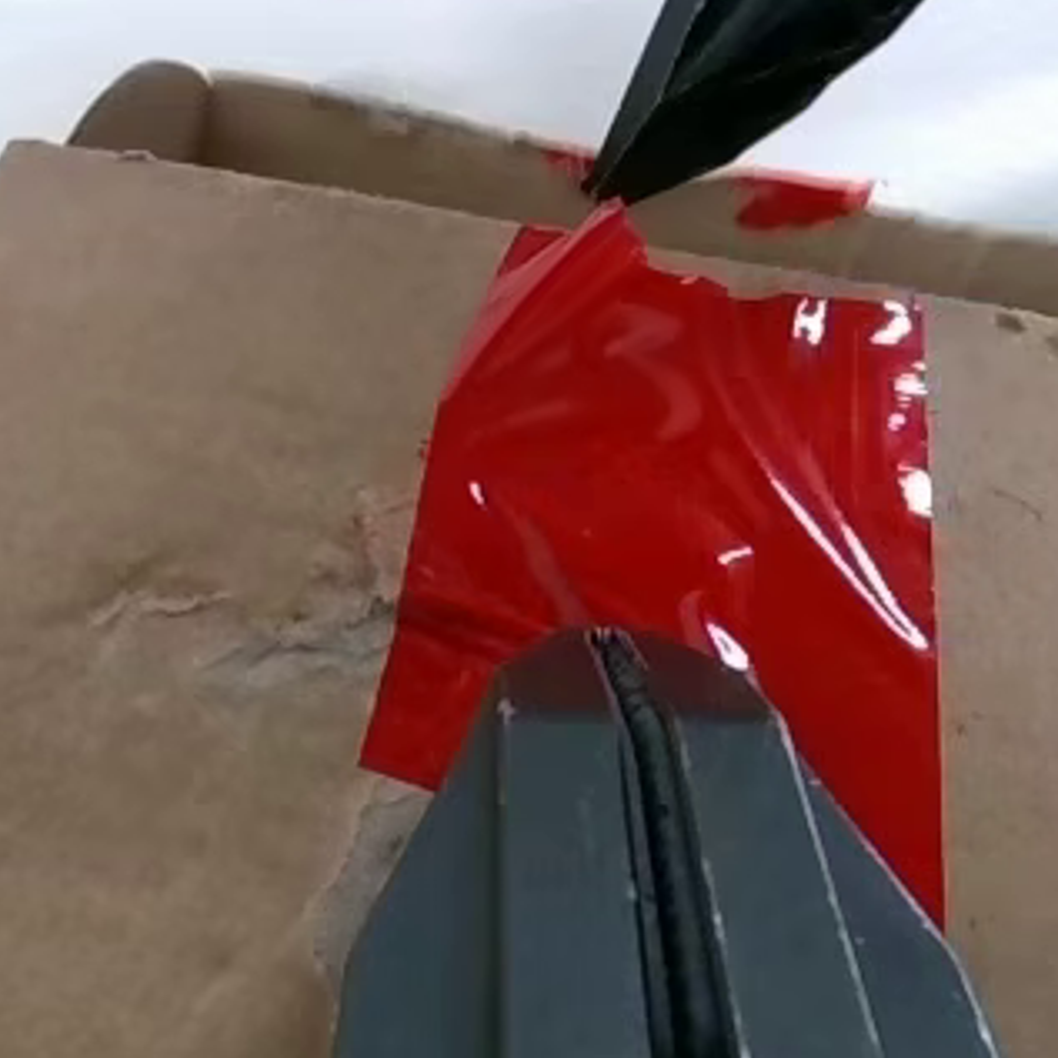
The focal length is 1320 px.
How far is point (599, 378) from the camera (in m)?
0.133
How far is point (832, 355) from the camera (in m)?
0.137
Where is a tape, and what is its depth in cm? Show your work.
Location: (665, 455)
Endpoints: (425, 471), (936, 601)
Apparent span = sqrt((936 - 425)**2 + (601 - 471)**2) = 527 px
Actual span ~ 5.0 cm
Depth = focal length * actual span / apparent span = 1320 * 5.0 / 527 = 12.5 cm
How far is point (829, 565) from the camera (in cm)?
12.1
